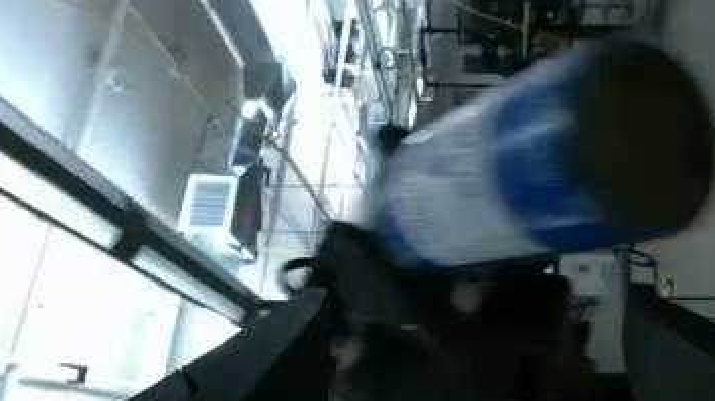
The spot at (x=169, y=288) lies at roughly 2.58 m from the camera.
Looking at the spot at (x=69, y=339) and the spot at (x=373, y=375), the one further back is the spot at (x=69, y=339).
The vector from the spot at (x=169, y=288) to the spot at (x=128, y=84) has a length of 1.44 m.
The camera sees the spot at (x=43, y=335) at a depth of 3.05 m.
